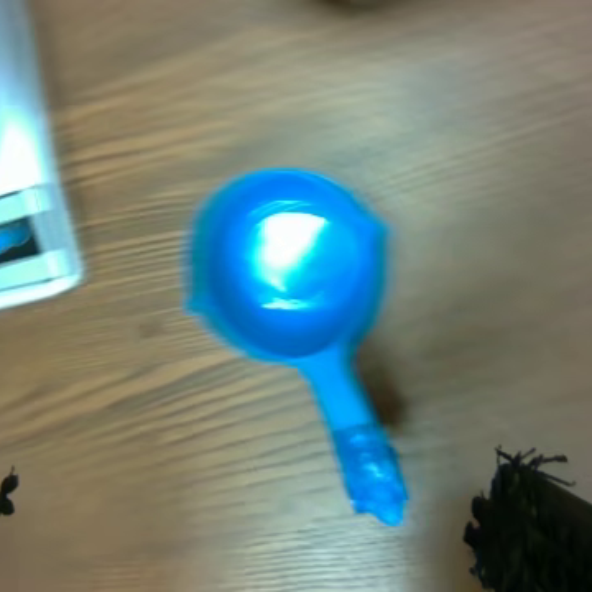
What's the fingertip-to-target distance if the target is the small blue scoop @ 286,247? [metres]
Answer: 0.193
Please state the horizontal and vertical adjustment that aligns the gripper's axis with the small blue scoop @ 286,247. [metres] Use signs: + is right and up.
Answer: [0.023, -0.022]
